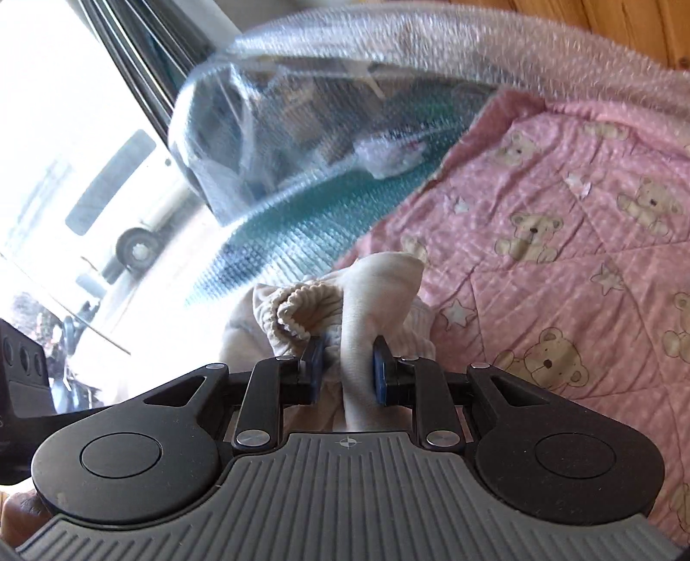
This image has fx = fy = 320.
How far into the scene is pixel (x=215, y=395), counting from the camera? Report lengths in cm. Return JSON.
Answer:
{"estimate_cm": 7.4}
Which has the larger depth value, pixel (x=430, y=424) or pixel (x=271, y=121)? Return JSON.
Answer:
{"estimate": "pixel (x=271, y=121)"}
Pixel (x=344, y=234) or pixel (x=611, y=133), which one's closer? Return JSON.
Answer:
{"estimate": "pixel (x=611, y=133)"}
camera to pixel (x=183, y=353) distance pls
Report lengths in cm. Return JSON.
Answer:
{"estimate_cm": 45.0}
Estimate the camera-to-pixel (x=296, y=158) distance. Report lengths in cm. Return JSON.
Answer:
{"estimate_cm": 53.2}
